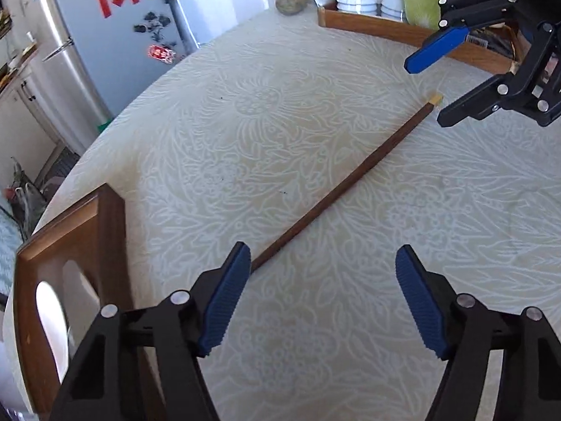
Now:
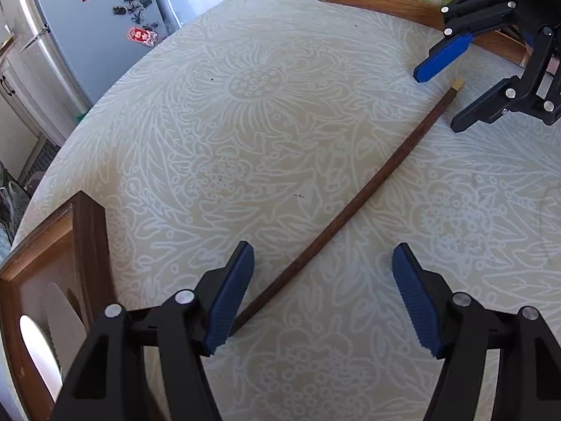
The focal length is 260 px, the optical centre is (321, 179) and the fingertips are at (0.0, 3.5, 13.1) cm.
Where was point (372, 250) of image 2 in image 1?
[339, 237]
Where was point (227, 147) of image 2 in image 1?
[230, 154]
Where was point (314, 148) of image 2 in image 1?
[300, 155]
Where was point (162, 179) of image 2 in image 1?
[175, 178]
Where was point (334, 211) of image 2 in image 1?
[311, 205]
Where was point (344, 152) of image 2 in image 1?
[325, 158]
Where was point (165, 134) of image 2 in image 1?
[180, 143]
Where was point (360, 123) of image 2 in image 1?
[341, 135]
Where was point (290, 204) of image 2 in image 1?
[276, 199]
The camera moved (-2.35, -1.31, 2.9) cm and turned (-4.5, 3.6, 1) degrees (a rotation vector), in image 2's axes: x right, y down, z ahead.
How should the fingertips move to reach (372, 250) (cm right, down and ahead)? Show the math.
Match in image 1: (339, 237)
Lens distortion: small
Without the rotation = (339, 237) rotated by (4.5, -3.6, -1) degrees = (323, 216)
Disparity in x = 323 - 372 = -49 px
Pixels from centre = 323 - 321 = 2 px
Depth = (focal length * move right - pixels from centre * move ahead) / disparity = (260 * (-2.35) - 2 * 2.9) / (-49) = (-611 - 5.8) / (-49) = -616.8 / (-49) = 12.6 cm
Right of the camera: about 2.6 cm
Down from the camera: about 3.6 cm
From the fingertips = (right, down, depth) - fingertips = (2.6, 3.6, 12.6) - (0.0, 3.5, 13.1) = (2.6, 0.1, -0.5) cm
Between the fingers? maybe
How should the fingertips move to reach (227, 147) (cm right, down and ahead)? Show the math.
Match in image 1: (230, 154)
Lens distortion: small
Without the rotation = (230, 154) rotated by (4.5, -3.6, -1) degrees = (210, 134)
Disparity in x = 210 - 227 = -17 px
Pixels from centre = 210 - 321 = -111 px
Depth = (focal length * move right - pixels from centre * move ahead) / disparity = (260 * (-2.35) - (-111) * 2.9) / (-17) = (-611 - (-321.9)) / (-17) = -289.1 / (-17) = 17.0 cm
Right of the camera: about -6.4 cm
Down from the camera: about -2.1 cm
From the fingertips = (right, down, depth) - fingertips = (-6.4, -2.1, 17.0) - (0.0, 3.5, 13.1) = (-6.4, -5.6, 3.9) cm
Between the fingers? no
